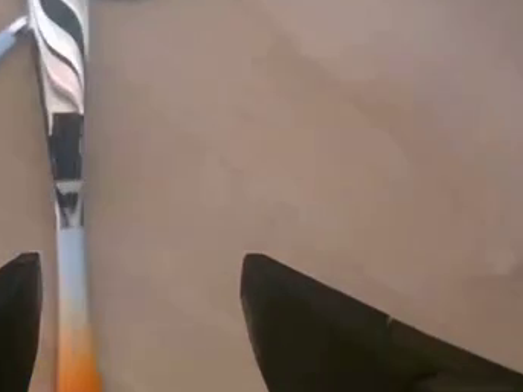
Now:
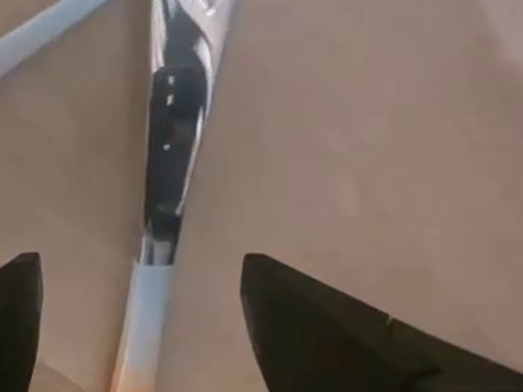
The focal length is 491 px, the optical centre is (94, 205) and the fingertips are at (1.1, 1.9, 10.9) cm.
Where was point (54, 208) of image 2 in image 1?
out of view
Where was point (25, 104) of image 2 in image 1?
out of view
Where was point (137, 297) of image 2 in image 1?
[62, 252]
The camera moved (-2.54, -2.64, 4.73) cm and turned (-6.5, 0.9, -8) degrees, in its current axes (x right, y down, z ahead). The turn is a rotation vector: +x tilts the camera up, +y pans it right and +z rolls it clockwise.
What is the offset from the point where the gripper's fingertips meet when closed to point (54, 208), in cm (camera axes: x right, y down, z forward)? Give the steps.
Same point in image 1: out of view, so can't triangulate
Depth ≈ 11.7 cm
Right of the camera = (x - centre x) × depth / focal length = (54 - 94) × 11.7 / 491 = -1.0 cm
Down from the camera = (y - centre y) × depth / focal length = (208 - 205) × 11.7 / 491 = 0.1 cm
From the fingertips = (right, down, depth) - fingertips = (-1.0, 0.1, 11.7) - (1.1, 1.9, 10.9) = (-2.1, -1.8, 0.8) cm
Would the fingertips close on that exact spot? maybe
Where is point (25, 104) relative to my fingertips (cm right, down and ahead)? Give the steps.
Same point in image 1: out of view, so can't triangulate
Depth ≈ 10.8 cm
Right of the camera = (x - centre x) × depth / focal length = (25 - 94) × 10.8 / 491 = -1.5 cm
Down from the camera = (y - centre y) × depth / focal length = (104 - 205) × 10.8 / 491 = -2.2 cm
From the fingertips = (right, down, depth) - fingertips = (-1.5, -2.2, 10.8) - (1.1, 1.9, 10.9) = (-2.6, -4.1, -0.1) cm
Would the fingertips close on that exact spot? no
